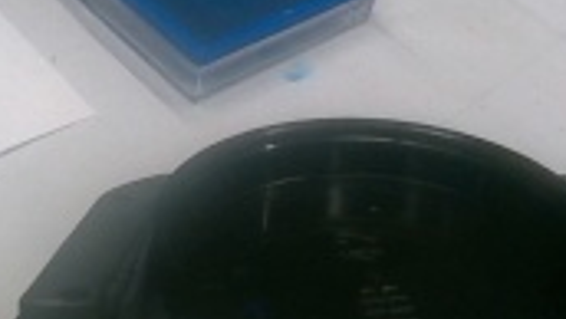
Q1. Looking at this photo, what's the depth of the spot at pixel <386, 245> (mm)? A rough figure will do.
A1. 89 millimeters

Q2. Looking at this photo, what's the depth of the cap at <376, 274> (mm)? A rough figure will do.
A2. 85 millimeters

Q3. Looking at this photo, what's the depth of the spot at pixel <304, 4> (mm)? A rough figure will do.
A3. 249 millimeters

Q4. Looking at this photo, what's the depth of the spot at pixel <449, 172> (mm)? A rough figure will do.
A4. 92 millimeters

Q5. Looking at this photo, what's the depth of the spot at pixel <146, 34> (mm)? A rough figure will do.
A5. 229 millimeters

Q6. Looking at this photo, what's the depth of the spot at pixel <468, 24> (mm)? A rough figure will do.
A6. 289 millimeters

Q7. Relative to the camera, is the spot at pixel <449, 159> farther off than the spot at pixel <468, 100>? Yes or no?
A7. no

